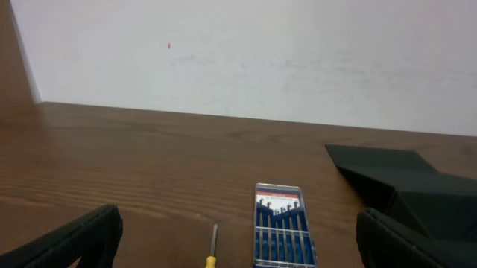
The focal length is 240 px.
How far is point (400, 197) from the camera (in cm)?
27.2
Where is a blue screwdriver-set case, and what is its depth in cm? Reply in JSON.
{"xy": [284, 246], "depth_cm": 27.9}
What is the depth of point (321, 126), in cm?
60.6
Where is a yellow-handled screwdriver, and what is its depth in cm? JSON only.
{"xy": [212, 255], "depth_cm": 27.8}
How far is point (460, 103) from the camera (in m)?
0.565
